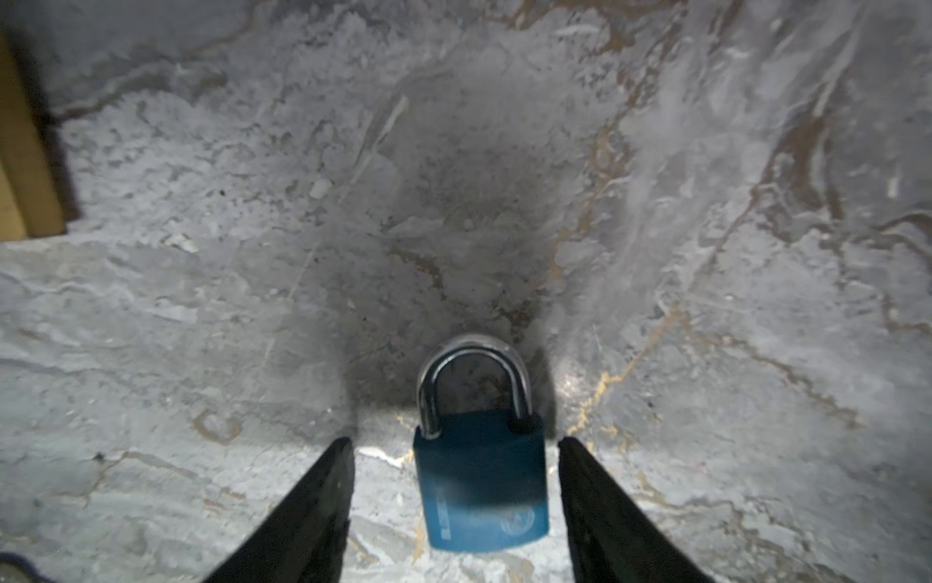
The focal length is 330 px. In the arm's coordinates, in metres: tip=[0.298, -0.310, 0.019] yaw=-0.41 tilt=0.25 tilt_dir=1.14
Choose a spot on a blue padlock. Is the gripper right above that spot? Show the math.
Blue padlock: at (482, 485)
Where the gripper would land: (455, 461)
Offset right in the image ≈ 0.007 m
Offset up in the image ≈ -0.002 m
Image right, in the arm's axes = (cos(yaw), sin(yaw)) = (cos(-0.41), sin(-0.41)) = (0.917, -0.399)
Image up, in the arm's axes = (-sin(yaw), cos(yaw)) = (0.399, 0.917)
Move = offset right * image right + offset up * image up = 0.007 * (0.917, -0.399) + (-0.002) * (0.399, 0.917) = (0.006, -0.005) m
Target = tip + move = (0.298, -0.310) + (0.006, -0.005) = (0.304, -0.315) m
Distance to move = sqrt(0.006^2 + (-0.005)^2) = 0.008 m
Lined up (within 0.02 m)? 0.008 < 0.02, so yes
